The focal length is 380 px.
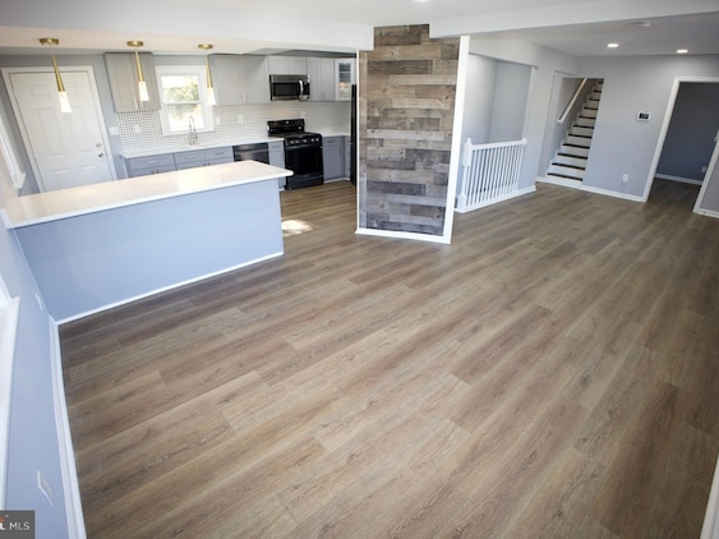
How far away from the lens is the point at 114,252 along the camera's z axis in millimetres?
3289

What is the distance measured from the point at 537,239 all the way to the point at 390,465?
13.3ft

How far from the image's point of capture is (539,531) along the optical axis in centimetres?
174

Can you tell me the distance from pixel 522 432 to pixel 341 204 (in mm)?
4774

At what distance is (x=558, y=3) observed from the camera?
9.65ft

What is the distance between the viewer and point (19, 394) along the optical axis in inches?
60.0

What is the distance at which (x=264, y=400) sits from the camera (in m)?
2.42

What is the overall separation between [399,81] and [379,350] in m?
3.16

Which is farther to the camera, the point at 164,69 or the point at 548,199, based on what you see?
the point at 548,199

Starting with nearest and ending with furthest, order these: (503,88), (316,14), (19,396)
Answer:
(19,396) < (316,14) < (503,88)

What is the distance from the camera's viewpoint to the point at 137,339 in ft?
9.78

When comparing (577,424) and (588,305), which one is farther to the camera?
(588,305)

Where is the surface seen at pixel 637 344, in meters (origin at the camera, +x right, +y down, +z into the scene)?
(2.22, 0.60, 3.04)

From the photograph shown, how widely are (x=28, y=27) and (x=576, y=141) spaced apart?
31.7ft

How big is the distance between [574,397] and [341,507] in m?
1.67

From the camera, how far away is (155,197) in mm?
3286

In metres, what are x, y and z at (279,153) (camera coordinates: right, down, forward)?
(-1.46, -2.09, 6.85)

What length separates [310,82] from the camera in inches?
272

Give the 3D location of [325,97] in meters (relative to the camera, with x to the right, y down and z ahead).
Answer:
(-0.65, -3.25, 7.16)

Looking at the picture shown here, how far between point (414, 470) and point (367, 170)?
369cm

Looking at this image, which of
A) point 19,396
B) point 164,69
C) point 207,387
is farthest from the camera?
point 164,69

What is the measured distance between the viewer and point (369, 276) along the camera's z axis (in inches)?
158

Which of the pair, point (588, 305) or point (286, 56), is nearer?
point (588, 305)
